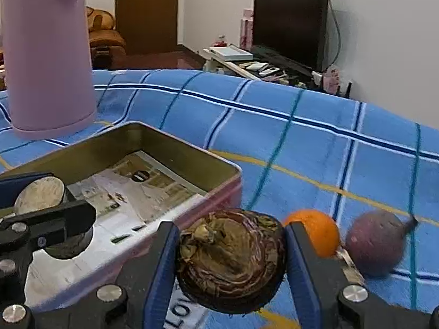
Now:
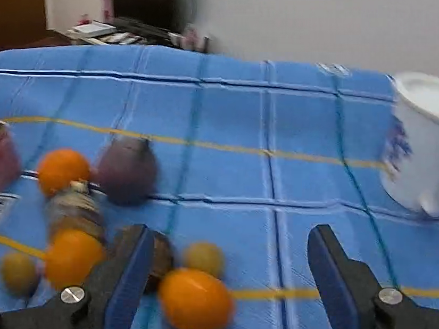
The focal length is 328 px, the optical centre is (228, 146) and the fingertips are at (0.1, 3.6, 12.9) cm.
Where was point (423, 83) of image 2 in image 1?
out of view
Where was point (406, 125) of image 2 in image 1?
out of view
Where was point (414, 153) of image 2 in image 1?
out of view
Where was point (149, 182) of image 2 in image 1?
[399, 259]
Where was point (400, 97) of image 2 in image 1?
out of view
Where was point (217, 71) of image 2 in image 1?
[432, 144]
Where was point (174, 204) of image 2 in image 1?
[412, 280]
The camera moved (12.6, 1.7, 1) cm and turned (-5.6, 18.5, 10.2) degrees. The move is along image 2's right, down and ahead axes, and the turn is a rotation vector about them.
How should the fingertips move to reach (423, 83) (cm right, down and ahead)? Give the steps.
Match in image 1: out of view, so can't triangulate
Depth by eye ≈ 25.2 cm
Right of the camera ≈ 17.5 cm
Down from the camera ≈ -5.6 cm
Offset = (right, down, depth) − fingertips = (17.5, -5.6, 25.2) − (0.1, 3.6, 12.9) = (17.4, -9.2, 12.3) cm
Would closing now pinch that exact spot? no
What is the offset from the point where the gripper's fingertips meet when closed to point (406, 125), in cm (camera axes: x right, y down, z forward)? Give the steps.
Match in image 1: out of view, so can't triangulate
Depth by eye ≈ 23.0 cm
Right of the camera ≈ 13.9 cm
Down from the camera ≈ -1.6 cm
Offset = (right, down, depth) − fingertips = (13.9, -1.6, 23.0) − (0.1, 3.6, 12.9) = (13.8, -5.2, 10.1) cm
Would closing now pinch that exact spot? no
